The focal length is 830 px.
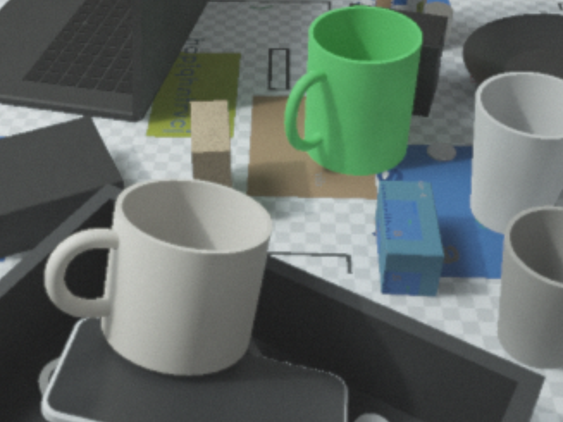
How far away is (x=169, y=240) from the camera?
510mm

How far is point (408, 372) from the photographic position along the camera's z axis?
0.50 metres

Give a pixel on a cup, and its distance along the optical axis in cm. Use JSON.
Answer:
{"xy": [551, 309], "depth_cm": 51.0}

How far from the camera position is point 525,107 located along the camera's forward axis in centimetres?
64.2

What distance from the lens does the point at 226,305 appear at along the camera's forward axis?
44.3cm

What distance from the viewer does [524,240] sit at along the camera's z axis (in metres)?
0.55

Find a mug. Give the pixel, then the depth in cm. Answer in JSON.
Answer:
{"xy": [357, 93], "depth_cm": 64.0}

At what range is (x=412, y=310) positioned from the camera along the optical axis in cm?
59.1

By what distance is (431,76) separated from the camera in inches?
28.60

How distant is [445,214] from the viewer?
66.3 centimetres
